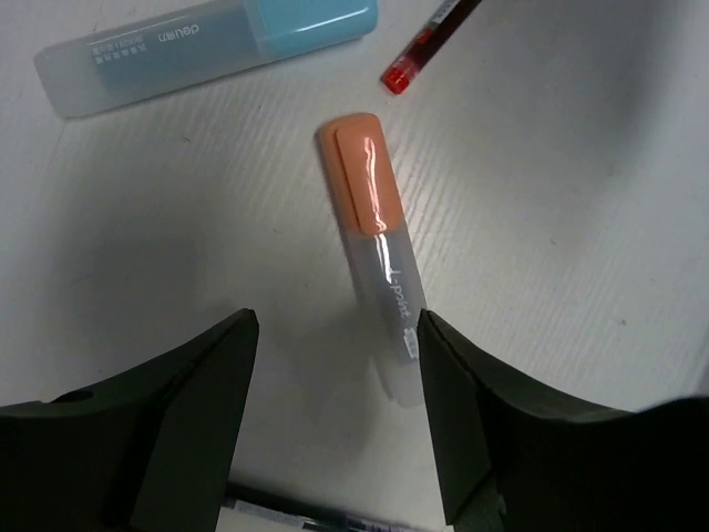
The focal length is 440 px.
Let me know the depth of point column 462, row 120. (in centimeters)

Roughly 17.9 centimeters.

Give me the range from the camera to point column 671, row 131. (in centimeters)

Depth: 19.5 centimeters.

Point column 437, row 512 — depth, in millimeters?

I'd estimate 199 millimeters.

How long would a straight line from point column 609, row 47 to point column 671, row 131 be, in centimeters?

Estimated: 4.8 centimeters.

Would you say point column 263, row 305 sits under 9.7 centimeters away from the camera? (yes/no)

no

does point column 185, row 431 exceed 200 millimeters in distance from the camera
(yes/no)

no

